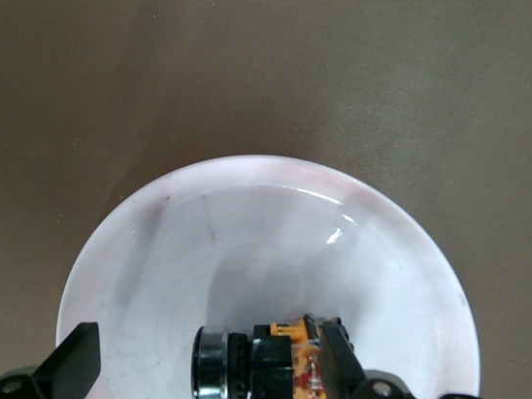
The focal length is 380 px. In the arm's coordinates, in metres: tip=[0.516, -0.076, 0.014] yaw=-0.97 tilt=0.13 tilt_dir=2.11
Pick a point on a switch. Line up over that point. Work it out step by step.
Switch: pixel (274, 380)
Going straight down, the gripper lands at: (214, 332)
Gap right in the image ≈ 0.026 m
Gap up in the image ≈ -0.014 m
Image right, in the arm's axes = (cos(yaw), sin(yaw)) = (cos(-0.97), sin(-0.97)) = (0.565, -0.825)
Image up, in the arm's axes = (-sin(yaw), cos(yaw)) = (0.825, 0.565)
Move = gap right × image right + gap up × image up = 0.026 × (0.565, -0.825) + (-0.014) × (0.825, 0.565) = (0.003, -0.029) m
New position = tip + move = (0.516, -0.076) + (0.003, -0.029) = (0.519, -0.105) m
Distance to move = √(0.003² + (-0.029)²) = 0.029 m
Lined up to begin with (within 0.02 m)? 0.029 ≥ 0.02, so no
